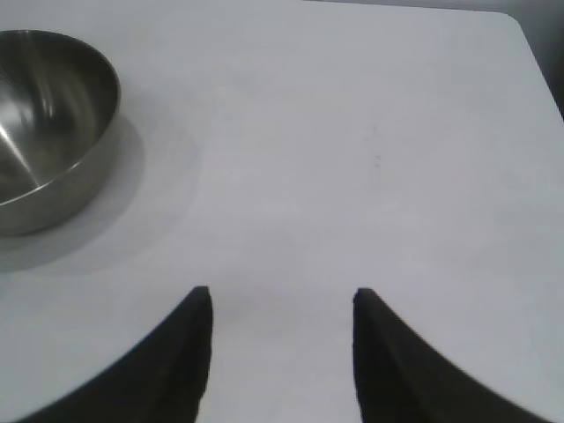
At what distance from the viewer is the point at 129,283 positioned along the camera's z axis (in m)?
0.360

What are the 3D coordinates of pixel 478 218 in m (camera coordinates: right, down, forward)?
(0.171, 0.015, 0.401)

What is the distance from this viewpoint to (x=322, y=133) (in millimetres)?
462

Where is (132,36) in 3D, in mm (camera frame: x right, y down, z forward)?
(-186, -202, 557)

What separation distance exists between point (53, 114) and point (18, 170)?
0.069 meters

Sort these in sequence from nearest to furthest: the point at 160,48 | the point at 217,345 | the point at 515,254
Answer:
1. the point at 217,345
2. the point at 515,254
3. the point at 160,48

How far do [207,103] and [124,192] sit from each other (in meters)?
0.137

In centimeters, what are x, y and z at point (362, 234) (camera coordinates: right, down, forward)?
(6.7, 2.8, 39.0)

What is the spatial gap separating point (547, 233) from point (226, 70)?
366 millimetres

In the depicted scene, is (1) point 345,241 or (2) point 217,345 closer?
(2) point 217,345

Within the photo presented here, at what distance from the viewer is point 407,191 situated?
41.8 cm

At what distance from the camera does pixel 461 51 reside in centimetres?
54.6

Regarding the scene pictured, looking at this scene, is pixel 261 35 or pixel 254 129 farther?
pixel 261 35

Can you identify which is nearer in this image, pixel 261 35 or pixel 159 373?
pixel 159 373

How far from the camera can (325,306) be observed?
0.350 meters

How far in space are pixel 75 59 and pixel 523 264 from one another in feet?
1.464

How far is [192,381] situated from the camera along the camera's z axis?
0.325ft

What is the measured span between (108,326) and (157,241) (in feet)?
0.253

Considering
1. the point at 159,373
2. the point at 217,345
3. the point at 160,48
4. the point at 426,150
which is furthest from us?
the point at 160,48

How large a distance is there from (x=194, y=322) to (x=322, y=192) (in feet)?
1.064

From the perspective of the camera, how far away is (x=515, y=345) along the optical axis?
0.334 meters

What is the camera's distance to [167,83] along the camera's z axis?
50.6 centimetres

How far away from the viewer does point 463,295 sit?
357mm
